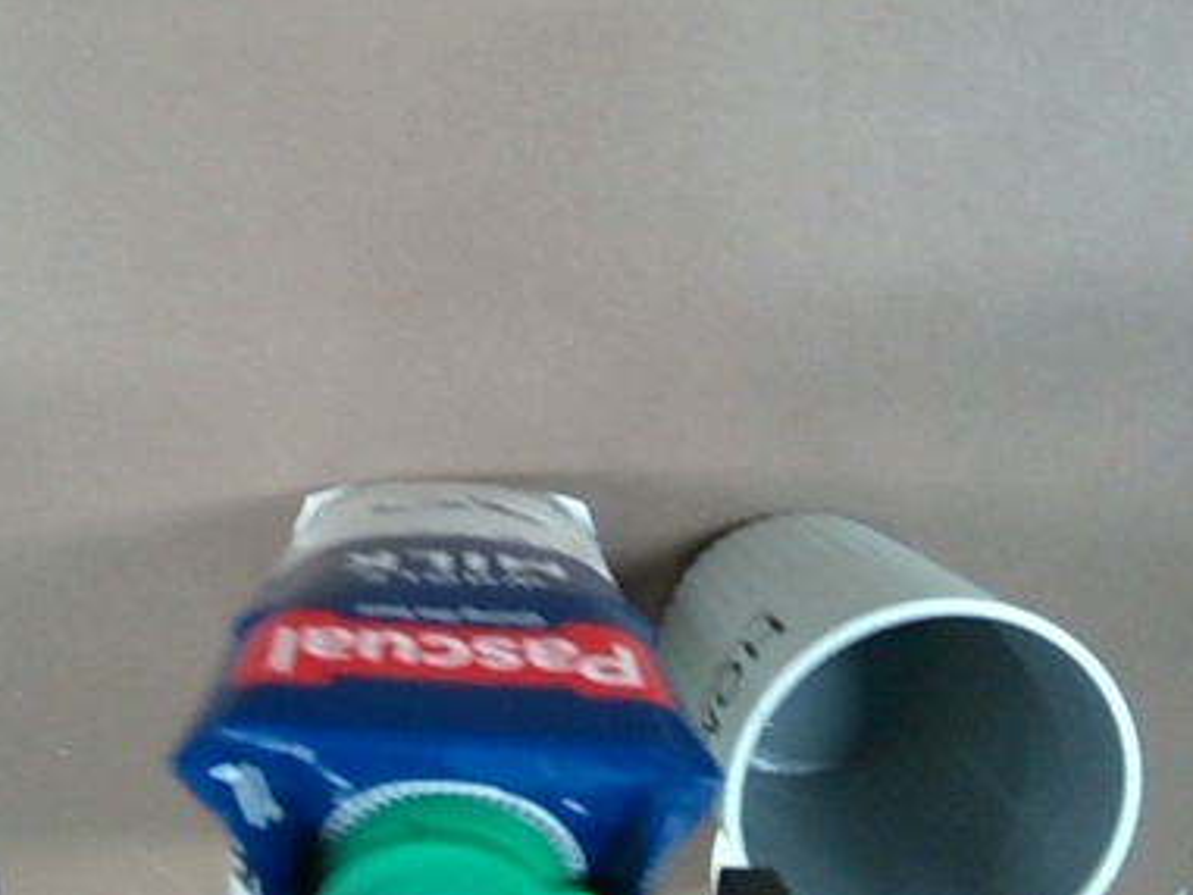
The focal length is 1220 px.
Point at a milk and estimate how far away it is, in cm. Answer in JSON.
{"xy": [439, 718], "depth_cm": 15.1}
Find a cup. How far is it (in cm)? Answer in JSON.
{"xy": [925, 777], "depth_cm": 30.4}
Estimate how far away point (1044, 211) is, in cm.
30.9
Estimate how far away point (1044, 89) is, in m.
0.304
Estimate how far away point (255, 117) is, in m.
0.307
